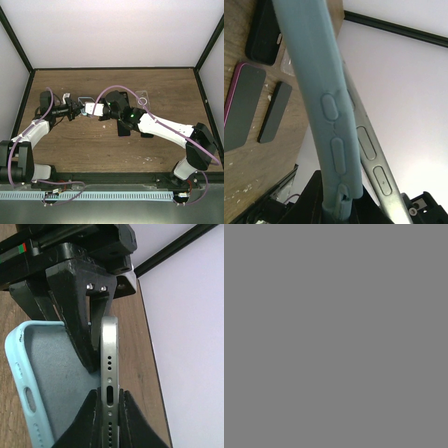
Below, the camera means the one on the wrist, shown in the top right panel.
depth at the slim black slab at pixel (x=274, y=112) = 417 millimeters.
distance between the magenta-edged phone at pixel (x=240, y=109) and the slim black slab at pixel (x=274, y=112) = 127 millimeters.
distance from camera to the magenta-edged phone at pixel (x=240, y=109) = 291 millimeters.
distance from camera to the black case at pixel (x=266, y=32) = 299 millimeters.
